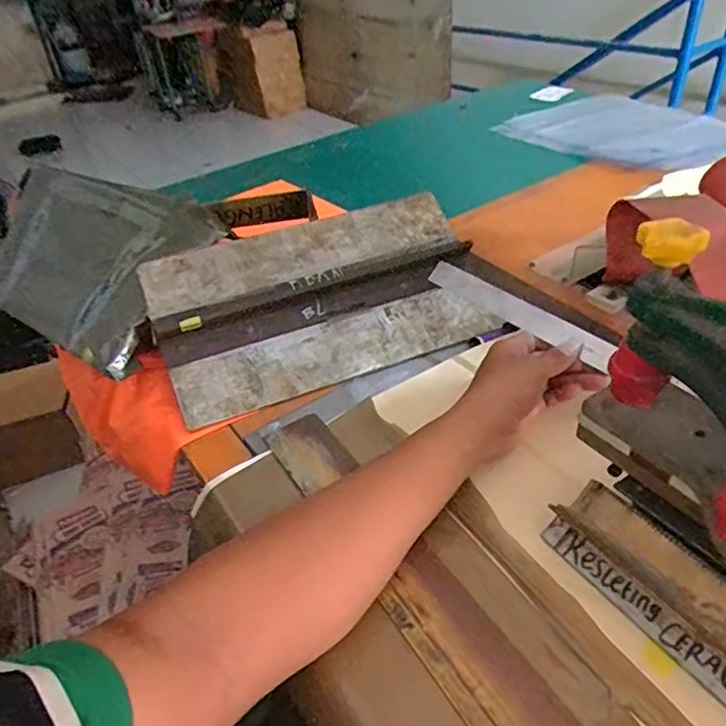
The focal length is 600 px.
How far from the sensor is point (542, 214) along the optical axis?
3.237 ft

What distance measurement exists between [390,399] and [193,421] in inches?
7.81

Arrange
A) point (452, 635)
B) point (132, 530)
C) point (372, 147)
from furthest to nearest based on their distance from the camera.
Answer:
1. point (372, 147)
2. point (132, 530)
3. point (452, 635)

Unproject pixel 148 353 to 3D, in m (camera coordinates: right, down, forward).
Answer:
(-0.226, -0.010, 0.639)

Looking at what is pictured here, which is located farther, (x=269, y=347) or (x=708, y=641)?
(x=269, y=347)

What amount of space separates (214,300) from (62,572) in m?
0.820

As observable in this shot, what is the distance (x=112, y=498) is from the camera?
1.259 meters

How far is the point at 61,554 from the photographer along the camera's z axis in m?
1.191

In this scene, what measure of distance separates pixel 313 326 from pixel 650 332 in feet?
1.172

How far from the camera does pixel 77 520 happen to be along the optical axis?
123.6 cm

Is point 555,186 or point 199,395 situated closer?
point 199,395

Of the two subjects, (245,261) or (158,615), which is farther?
(245,261)

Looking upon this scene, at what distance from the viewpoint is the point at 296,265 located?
0.669 metres

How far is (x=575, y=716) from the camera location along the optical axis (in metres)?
0.362

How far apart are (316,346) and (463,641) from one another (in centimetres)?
33.5

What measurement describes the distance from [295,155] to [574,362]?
909 millimetres

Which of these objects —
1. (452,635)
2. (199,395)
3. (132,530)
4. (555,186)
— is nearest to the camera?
(452,635)

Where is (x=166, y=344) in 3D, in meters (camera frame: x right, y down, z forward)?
(-0.205, -0.019, 0.629)

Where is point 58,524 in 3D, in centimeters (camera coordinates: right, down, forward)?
(-62.3, 33.0, 123.6)

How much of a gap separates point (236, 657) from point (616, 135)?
46.84 inches

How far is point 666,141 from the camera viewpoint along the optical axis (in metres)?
1.171

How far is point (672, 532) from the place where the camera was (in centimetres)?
41.2

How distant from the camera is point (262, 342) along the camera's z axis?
64.0cm
